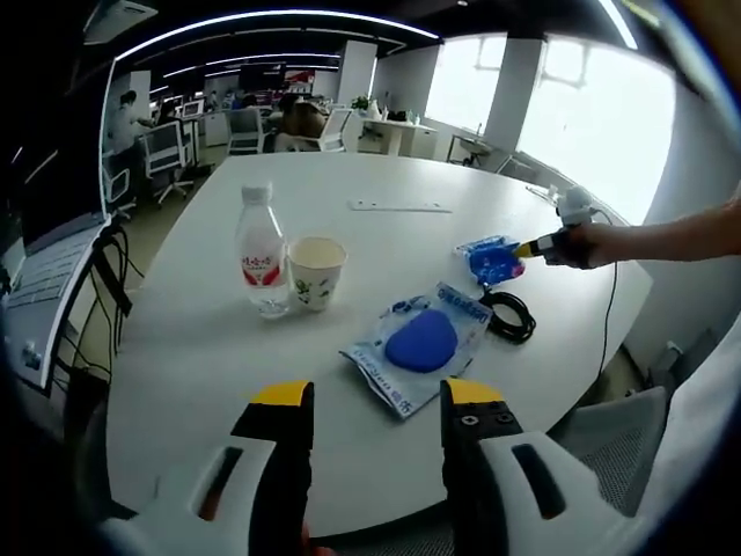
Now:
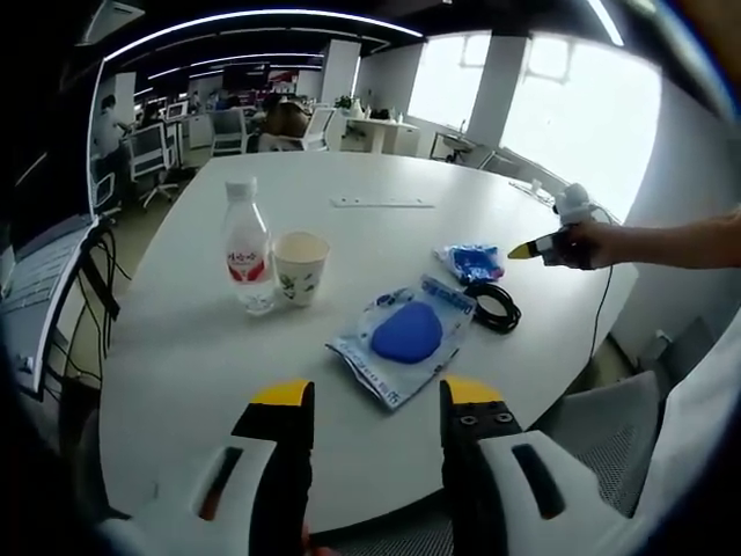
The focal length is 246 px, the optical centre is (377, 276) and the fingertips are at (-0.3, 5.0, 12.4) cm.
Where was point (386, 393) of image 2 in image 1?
[398, 402]
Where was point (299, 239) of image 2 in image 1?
[315, 244]
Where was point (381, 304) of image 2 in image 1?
[397, 310]
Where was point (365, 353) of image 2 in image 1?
[379, 361]
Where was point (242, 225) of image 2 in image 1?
[257, 229]
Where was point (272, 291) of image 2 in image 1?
[287, 295]
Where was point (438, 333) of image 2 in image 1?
[452, 341]
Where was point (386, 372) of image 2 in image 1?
[399, 381]
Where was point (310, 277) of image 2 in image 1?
[326, 283]
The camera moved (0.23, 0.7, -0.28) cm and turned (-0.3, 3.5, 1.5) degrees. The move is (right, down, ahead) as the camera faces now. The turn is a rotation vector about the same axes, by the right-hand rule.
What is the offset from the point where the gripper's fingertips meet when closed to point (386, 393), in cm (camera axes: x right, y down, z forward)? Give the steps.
Same point in image 1: (398, 402)
Lens distortion: small
With the camera's turn undone = (398, 402) rotated by (0.3, -3.5, -1.5) degrees = (386, 400)
Disparity in y = 400 - 393 = 7 px, too small to triangulate
Estimated depth ≈ 23.6 cm
Right of the camera ≈ 0.9 cm
Down from the camera ≈ 12.3 cm
From the fingertips = (right, down, depth) - fingertips = (0.9, 12.3, 23.6) - (-0.3, 5.0, 12.4) = (1.2, 7.3, 11.2) cm
Between the fingers? no
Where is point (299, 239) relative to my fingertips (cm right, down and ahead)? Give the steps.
Same point in image 1: (315, 244)
Lens distortion: small
With the camera's turn undone = (315, 244) rotated by (0.3, -3.5, -1.5) degrees = (298, 244)
Disparity in y = 244 - 239 = 5 px, too small to triangulate
Estimated depth ≈ 31.2 cm
Right of the camera ≈ -10.4 cm
Down from the camera ≈ -4.9 cm
From the fingertips = (right, down, depth) - fingertips = (-10.4, -4.9, 31.2) - (-0.3, 5.0, 12.4) = (-10.1, -9.9, 18.8) cm
Between the fingers? no
